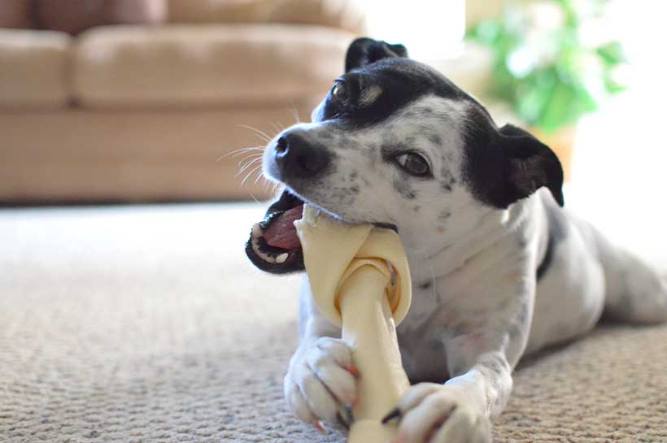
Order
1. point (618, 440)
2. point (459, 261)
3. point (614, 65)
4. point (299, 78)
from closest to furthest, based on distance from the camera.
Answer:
point (618, 440) < point (459, 261) < point (299, 78) < point (614, 65)

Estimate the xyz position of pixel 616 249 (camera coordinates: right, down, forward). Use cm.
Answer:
(72, 7, 181)

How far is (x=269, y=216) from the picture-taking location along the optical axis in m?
1.16

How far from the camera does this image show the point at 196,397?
119 cm

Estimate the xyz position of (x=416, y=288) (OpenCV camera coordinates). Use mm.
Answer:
(145, 117, 1247)

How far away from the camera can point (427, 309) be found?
125 centimetres

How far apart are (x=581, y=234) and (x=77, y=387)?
117cm

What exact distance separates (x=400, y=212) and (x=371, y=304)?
22cm

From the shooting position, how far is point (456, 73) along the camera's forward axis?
16.9ft

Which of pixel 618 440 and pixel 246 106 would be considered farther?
pixel 246 106

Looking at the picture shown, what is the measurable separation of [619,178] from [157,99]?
3137 mm

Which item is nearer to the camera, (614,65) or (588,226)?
(588,226)

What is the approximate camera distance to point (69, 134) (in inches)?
137

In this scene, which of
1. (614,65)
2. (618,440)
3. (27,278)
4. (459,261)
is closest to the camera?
(618,440)

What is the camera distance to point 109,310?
1.77 meters

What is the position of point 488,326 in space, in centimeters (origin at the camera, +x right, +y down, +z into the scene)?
(27, 18, 123)

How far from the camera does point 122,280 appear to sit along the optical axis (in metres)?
2.09

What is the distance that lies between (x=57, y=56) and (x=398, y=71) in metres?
2.69

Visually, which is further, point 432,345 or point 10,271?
point 10,271

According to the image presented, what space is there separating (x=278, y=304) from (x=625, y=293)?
89cm

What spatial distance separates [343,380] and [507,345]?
43 centimetres

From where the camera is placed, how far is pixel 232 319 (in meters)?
1.72

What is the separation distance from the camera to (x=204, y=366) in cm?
136
